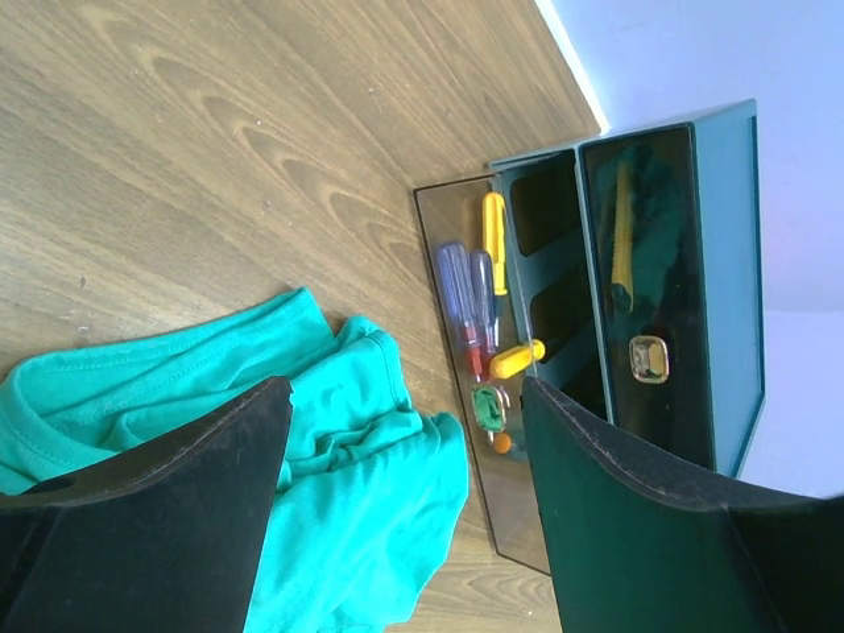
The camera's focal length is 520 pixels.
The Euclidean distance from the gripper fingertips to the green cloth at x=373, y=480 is 13.8 cm.
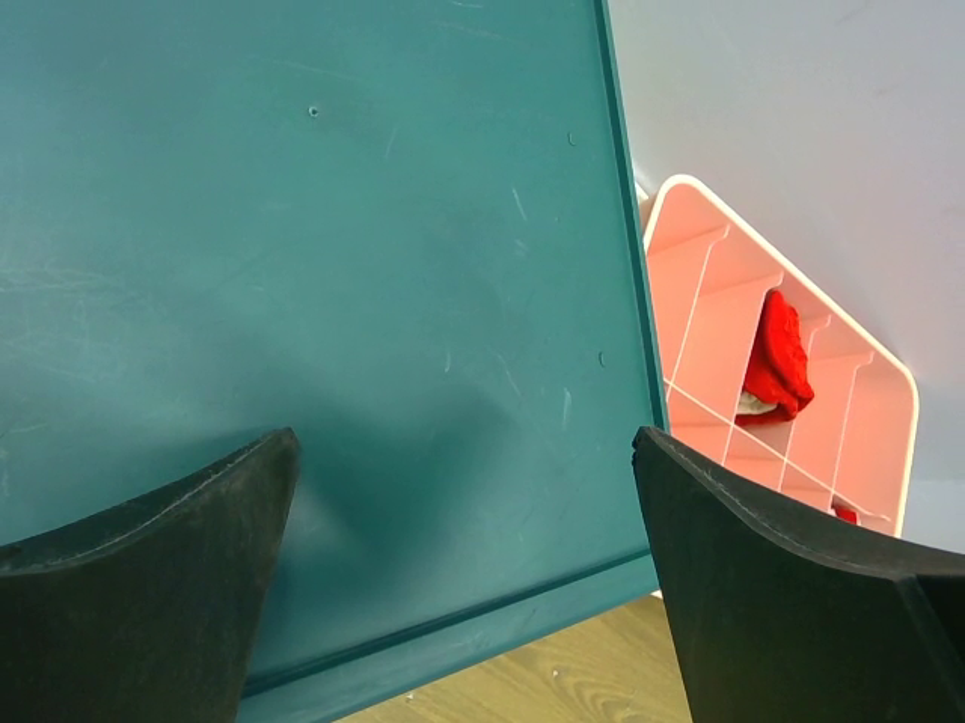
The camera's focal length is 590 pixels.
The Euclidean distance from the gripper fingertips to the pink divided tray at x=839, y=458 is 38.9 cm.
